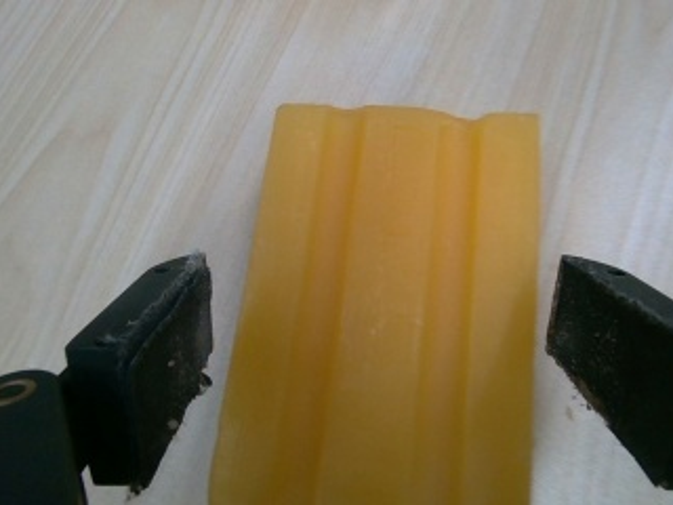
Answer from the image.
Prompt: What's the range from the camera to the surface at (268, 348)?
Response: Depth: 11.1 cm.

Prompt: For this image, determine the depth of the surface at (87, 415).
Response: I'd say 6.6 cm.

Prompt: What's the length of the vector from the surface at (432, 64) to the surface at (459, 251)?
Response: Around 8.2 cm.

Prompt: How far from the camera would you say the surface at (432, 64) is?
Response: The depth is 16.0 cm.

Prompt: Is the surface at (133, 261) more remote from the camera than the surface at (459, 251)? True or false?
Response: true

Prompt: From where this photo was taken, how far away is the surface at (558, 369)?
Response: About 12.9 cm.

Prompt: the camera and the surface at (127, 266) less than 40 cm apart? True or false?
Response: true

